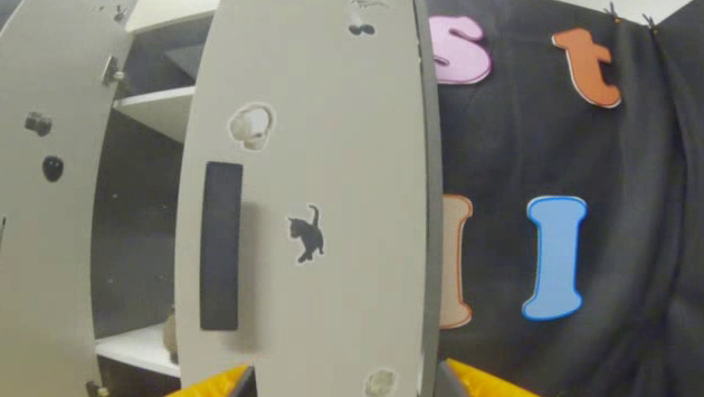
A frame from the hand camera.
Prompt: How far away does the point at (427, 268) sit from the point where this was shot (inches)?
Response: Close to 14.4 in.

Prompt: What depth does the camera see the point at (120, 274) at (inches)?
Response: Around 20.7 in.

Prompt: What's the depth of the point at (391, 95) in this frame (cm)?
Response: It's about 39.7 cm away.

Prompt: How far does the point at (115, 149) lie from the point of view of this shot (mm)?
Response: About 523 mm from the camera.

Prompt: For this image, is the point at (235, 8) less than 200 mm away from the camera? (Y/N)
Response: N

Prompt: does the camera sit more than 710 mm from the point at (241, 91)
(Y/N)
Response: N

